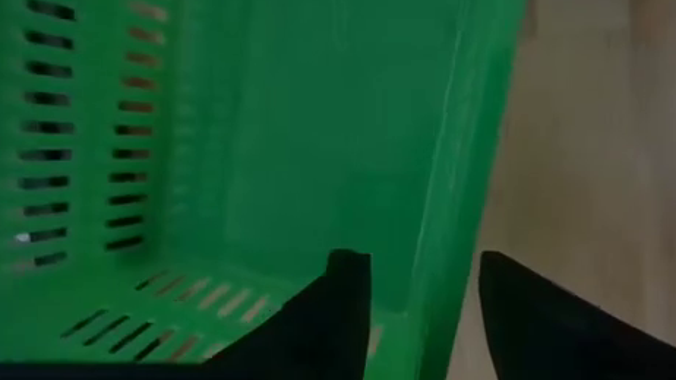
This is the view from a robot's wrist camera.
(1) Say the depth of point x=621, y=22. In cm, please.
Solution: 11.7
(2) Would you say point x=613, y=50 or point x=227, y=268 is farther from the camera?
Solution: point x=227, y=268
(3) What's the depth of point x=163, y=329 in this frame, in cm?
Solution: 14.6
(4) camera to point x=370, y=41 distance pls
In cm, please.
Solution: 13.9
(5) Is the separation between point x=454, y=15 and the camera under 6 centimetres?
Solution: Nope.
